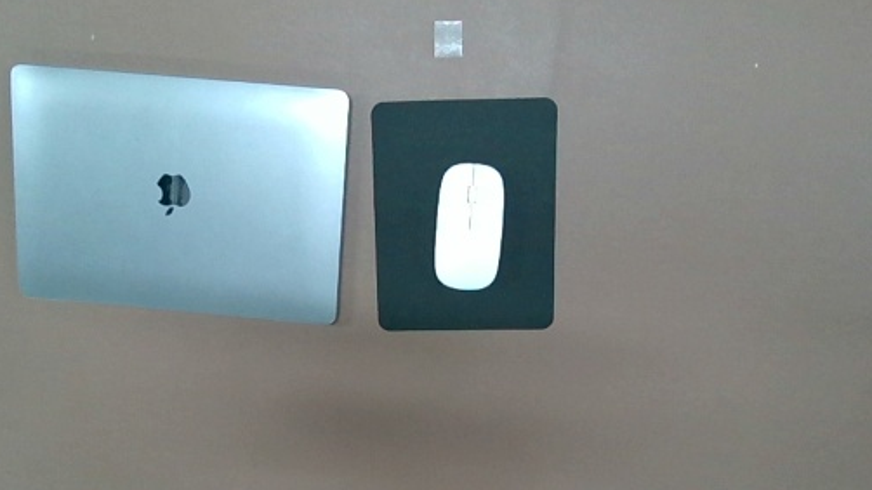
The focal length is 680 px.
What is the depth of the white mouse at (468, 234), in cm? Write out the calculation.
Physical span: about 11.3 cm
Endpoints: (465, 289), (473, 164)
Apparent span = sqrt((473 - 465)^2 + (289 - 164)^2) = 125 px
Depth = focal length * physical span / apparent span = 680 * 11.3 / 125 = 61.5 cm
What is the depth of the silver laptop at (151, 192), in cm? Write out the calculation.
Physical span: about 30.3 cm
Endpoints: (16, 181), (343, 208)
Apparent span = sqrt((343 - 16)^2 + (208 - 181)^2) = 328 px
Depth = focal length * physical span / apparent span = 680 * 30.3 / 328 = 62.8 cm
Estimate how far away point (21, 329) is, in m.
0.65
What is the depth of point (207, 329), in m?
0.64
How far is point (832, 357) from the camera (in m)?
0.62
